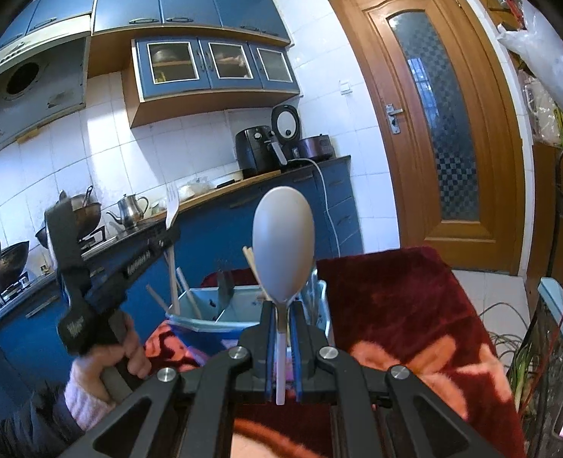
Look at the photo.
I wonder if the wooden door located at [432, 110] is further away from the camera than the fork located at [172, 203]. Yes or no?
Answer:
yes
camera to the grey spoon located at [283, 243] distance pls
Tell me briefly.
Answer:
9.8 centimeters from the camera.
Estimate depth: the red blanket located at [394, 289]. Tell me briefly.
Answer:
About 34.2 centimeters from the camera.
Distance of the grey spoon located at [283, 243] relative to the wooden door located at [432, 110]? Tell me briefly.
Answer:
They're about 136.3 centimeters apart.
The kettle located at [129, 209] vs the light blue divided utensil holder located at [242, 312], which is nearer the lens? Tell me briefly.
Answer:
The light blue divided utensil holder, it seems.
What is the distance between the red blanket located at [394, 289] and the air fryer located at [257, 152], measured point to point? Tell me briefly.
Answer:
I'd say 104.8 centimeters.
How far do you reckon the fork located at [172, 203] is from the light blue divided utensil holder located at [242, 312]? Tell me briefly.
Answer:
Roughly 16.4 centimeters.
